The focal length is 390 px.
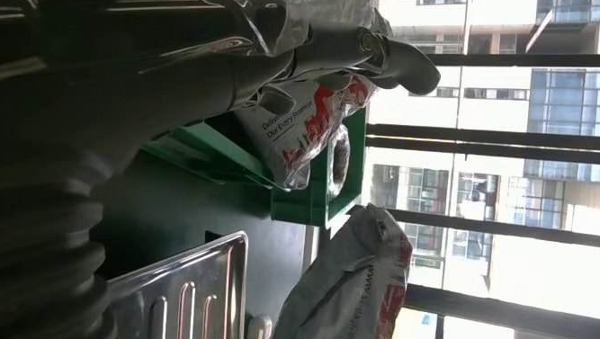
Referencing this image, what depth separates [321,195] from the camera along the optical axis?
0.69 metres

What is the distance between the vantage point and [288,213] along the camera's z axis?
0.70 metres

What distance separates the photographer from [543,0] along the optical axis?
89.32 inches

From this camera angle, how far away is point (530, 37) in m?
2.33
